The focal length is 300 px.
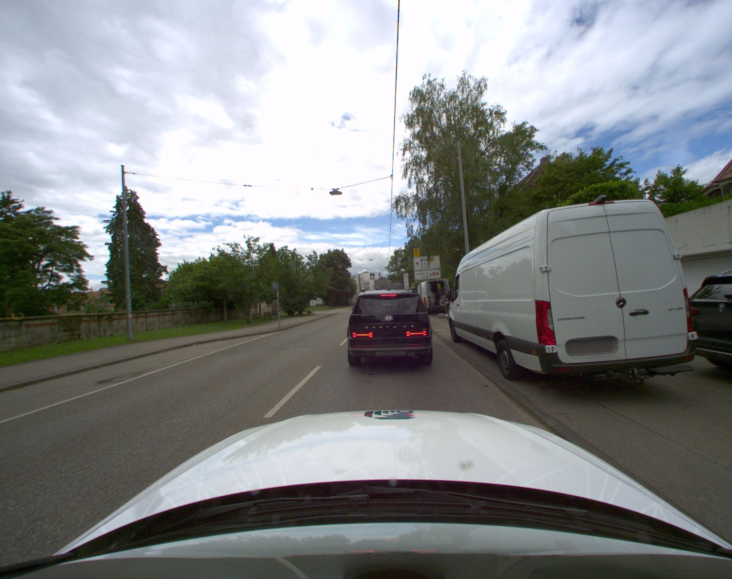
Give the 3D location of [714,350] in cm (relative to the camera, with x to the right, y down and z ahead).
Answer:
(491, 84, 393)

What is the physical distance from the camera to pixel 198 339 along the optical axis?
15251mm

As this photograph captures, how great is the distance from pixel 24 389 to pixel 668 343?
479 inches

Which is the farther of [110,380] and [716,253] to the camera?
[716,253]

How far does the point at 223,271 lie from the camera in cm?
2157

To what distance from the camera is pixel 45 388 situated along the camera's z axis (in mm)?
7282

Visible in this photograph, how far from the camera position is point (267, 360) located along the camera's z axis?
8.12m

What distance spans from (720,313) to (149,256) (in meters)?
56.3

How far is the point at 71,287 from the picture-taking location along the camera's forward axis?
44.7 metres

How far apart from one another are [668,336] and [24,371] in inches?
569

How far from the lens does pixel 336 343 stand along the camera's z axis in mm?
10371

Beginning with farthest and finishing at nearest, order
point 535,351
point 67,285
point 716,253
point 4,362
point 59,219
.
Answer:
point 67,285 > point 59,219 > point 4,362 > point 716,253 > point 535,351

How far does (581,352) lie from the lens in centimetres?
369

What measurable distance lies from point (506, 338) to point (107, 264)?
5665cm

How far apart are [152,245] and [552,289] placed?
58011mm

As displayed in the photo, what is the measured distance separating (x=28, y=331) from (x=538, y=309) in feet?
63.4

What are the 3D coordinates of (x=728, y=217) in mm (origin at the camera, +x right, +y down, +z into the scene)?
(9744, -1899, 7557)

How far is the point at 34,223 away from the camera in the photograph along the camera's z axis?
39562mm

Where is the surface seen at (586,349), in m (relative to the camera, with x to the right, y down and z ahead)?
(2.84, 0.75, 3.71)

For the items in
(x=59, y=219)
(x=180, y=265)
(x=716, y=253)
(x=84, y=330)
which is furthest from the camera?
(x=59, y=219)

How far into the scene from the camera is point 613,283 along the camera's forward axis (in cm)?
370

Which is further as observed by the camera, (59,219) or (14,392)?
(59,219)

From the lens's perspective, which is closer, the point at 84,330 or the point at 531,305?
the point at 531,305
